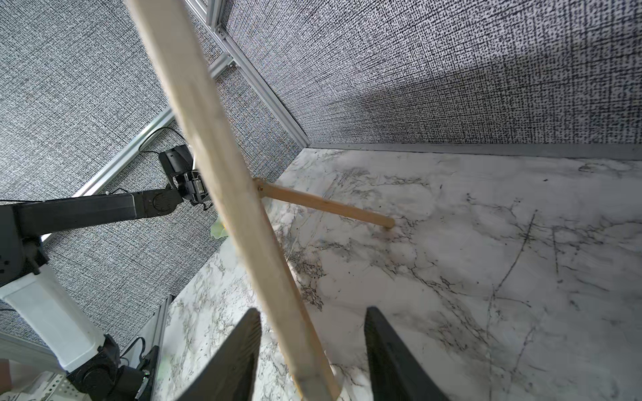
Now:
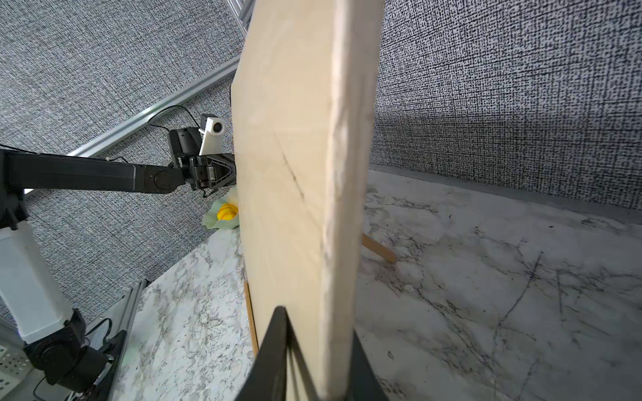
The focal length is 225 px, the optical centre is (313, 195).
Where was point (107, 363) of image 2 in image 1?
[144, 378]
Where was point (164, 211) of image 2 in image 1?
[174, 228]
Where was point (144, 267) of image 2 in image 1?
[167, 284]
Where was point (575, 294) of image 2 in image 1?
[572, 251]
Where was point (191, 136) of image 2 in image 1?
[179, 155]
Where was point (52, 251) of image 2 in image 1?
[82, 284]
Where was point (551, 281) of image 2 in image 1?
[546, 241]
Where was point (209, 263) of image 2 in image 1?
[222, 271]
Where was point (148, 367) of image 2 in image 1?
[179, 377]
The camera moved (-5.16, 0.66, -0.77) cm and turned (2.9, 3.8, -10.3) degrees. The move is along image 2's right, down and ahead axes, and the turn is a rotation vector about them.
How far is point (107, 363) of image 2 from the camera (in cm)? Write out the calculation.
Same point in image 1: (144, 378)
Lens distortion: small, but non-square pixels can throw off triangulation
Depth by eye ≈ 52.7 cm
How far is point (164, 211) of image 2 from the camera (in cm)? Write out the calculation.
Same point in image 1: (174, 228)
Lens distortion: small
Corrected for the turn = (174, 228) rotated by (-2.9, -3.8, 10.3) degrees = (147, 213)
Parallax in x = 147 - 164 = -17 px
Pixels from centre = 147 - 313 = -166 px
Depth = (focal length * move right - pixels from centre * move ahead) / parallax = (225 * (-5.16) - (-166) * (-0.77)) / (-17) = (-1161 - 127.82) / (-17) = -1288.82 / (-17) = 75.8 cm
